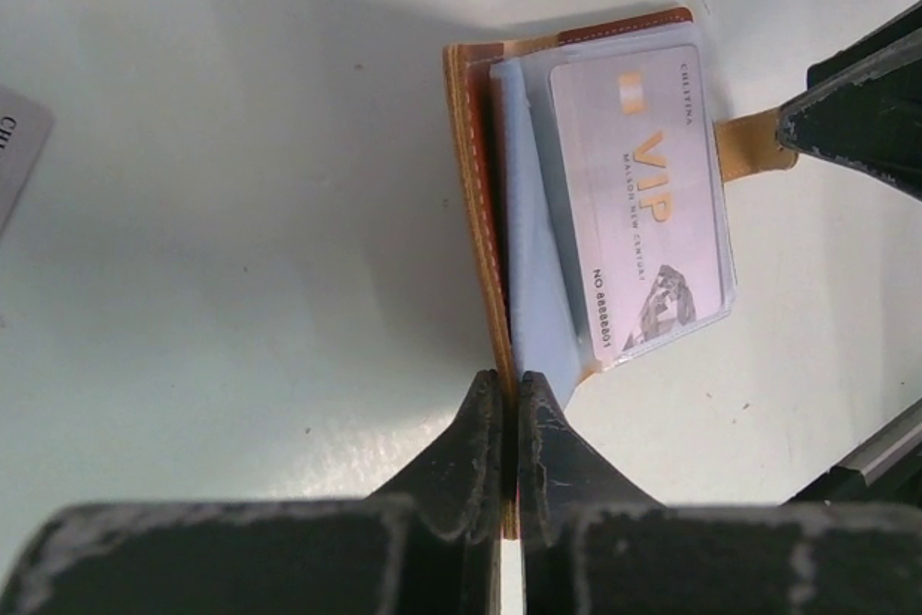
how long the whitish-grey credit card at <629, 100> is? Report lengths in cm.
8.2 centimeters
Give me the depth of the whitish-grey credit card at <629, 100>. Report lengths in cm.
17.8 centimeters
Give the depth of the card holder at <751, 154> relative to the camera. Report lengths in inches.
8.9 inches
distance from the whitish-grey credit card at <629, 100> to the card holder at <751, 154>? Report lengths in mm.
70 millimeters
